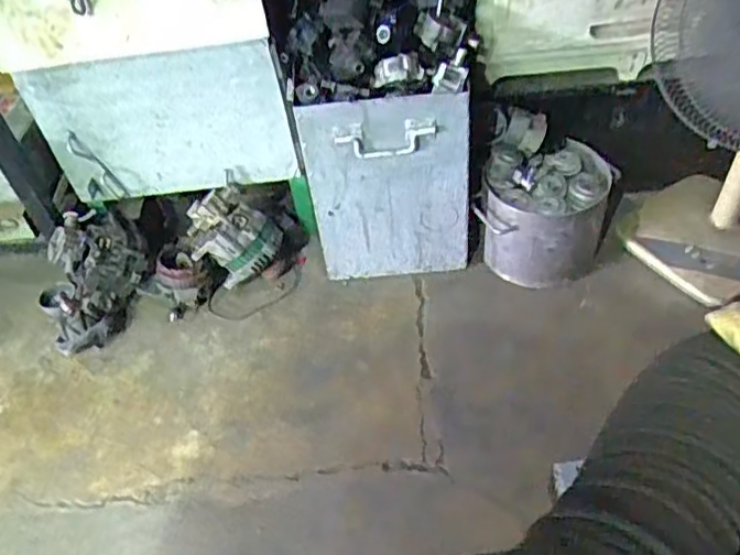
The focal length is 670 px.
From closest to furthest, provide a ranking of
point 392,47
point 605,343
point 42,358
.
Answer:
1. point 392,47
2. point 605,343
3. point 42,358

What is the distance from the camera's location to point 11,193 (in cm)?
139.2

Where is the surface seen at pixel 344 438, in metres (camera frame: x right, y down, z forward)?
(-0.049, 0.306, 1.274)

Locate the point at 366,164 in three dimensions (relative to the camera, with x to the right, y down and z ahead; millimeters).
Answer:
(-7, -209, 1246)

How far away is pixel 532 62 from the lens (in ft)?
4.175

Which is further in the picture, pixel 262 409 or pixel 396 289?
pixel 396 289

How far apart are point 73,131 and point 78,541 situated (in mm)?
777

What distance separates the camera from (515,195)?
1308 mm

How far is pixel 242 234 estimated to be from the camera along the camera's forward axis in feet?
4.671

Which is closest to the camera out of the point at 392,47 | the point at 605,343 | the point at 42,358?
the point at 392,47

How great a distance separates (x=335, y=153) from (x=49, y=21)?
0.539 metres

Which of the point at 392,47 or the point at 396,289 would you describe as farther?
the point at 396,289

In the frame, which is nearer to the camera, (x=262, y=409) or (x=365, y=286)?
(x=262, y=409)

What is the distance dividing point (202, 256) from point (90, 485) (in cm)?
49.4

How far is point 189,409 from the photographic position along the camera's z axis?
1305 millimetres

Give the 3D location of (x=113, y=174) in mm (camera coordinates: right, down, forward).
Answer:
(-543, -218, 1423)

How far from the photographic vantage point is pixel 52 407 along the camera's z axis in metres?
1.357

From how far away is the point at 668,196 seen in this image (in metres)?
1.459

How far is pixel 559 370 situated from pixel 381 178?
0.497 metres

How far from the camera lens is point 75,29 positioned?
1.164m

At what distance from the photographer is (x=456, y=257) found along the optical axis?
1422 millimetres

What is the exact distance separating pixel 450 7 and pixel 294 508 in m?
0.902

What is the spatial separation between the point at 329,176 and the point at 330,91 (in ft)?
0.565
